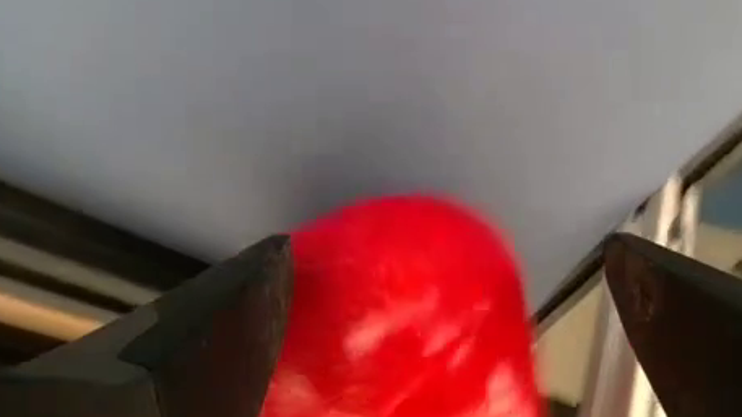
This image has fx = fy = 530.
Does the hand's line of travel pass the red apple at pixel 403,323 at a distance of 5 cm or less? Reply YES or NO.
Answer:
YES
Let me know the depth of the red apple at pixel 403,323. Round it. Tell me briefly.
Answer:
Maybe 12 cm.
